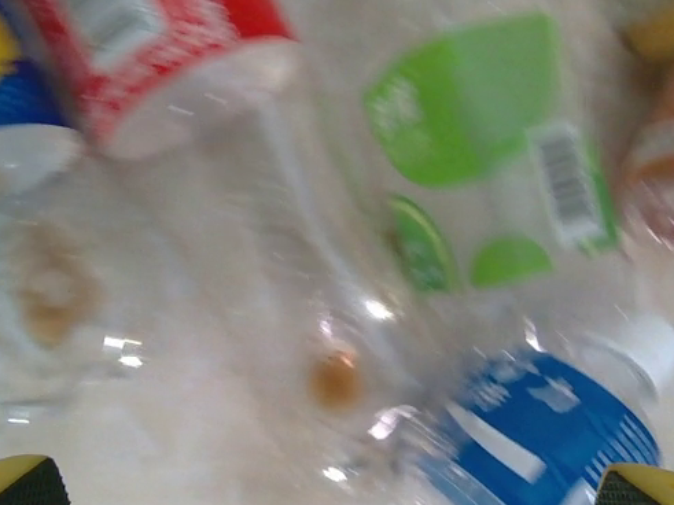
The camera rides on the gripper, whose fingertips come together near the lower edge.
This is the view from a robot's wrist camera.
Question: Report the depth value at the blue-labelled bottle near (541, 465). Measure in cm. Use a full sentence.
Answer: Relative to the camera, the blue-labelled bottle near (541, 465) sits at a depth of 14.7 centimetres.

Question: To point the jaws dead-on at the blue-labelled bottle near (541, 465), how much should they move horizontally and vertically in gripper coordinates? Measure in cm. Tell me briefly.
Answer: Shift 5.8 centimetres to the right and 3.6 centimetres down.

